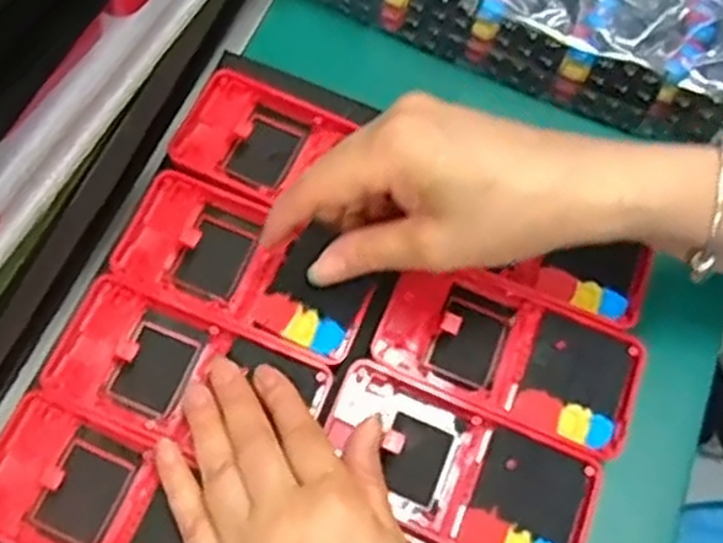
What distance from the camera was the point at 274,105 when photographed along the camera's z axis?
451mm

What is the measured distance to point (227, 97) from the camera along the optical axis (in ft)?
1.475

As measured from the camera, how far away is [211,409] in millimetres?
375

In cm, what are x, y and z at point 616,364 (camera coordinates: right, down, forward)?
(12.2, 4.4, 41.1)

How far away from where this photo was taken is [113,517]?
0.371 m

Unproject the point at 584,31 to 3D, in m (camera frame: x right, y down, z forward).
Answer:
(0.121, -0.130, 0.454)

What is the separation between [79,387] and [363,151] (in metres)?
0.171

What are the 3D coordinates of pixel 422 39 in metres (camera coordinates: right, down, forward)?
(0.036, -0.135, 0.488)

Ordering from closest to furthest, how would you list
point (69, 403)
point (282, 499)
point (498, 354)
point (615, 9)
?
point (282, 499) < point (69, 403) < point (498, 354) < point (615, 9)

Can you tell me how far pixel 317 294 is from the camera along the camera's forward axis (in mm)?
393

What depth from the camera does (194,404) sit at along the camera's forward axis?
37.8 cm

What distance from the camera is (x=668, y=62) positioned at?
0.447 metres

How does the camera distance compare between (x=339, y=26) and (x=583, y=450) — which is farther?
(x=339, y=26)

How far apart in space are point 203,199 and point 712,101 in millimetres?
273

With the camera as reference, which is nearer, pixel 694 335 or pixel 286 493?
pixel 286 493

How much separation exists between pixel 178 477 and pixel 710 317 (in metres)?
0.272

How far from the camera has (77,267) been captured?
1.492ft

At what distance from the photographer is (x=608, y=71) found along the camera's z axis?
0.457m

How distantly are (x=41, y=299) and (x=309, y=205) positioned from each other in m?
0.170

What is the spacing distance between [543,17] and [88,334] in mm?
289

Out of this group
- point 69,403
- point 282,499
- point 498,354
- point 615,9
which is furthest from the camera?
point 615,9

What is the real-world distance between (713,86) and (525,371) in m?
0.185

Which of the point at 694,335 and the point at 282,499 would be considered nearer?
the point at 282,499
